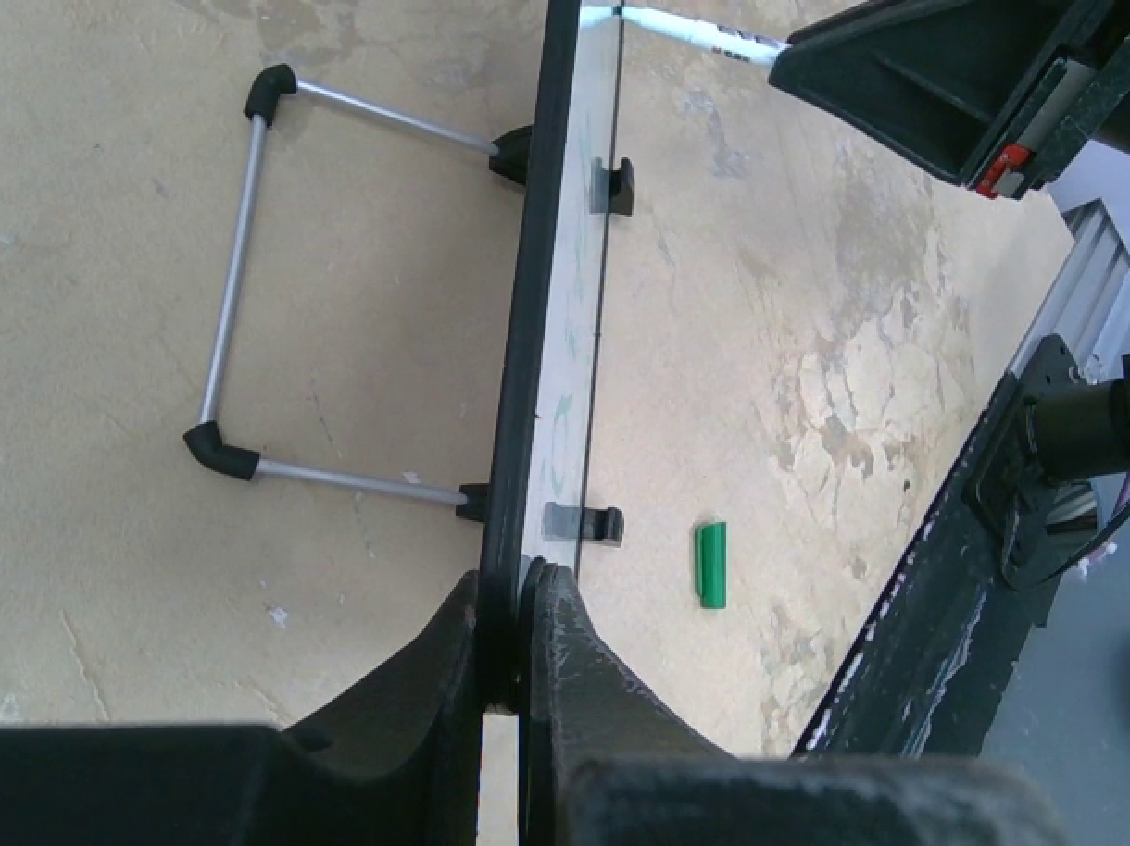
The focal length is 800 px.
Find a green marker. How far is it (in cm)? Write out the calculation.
Pixel: (710, 535)
Opposite edges: (710, 524), (710, 608)
Size in the image = 608 - 524 = 84 px
Actual size ≈ 4.0 cm
Depth = focal length × actual size / size in the image = 800 × 4.0 / 84 = 38.1 cm
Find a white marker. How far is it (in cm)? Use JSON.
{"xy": [715, 41], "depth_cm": 29.8}
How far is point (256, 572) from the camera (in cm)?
27.3
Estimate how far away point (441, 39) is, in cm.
35.6
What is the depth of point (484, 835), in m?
0.299
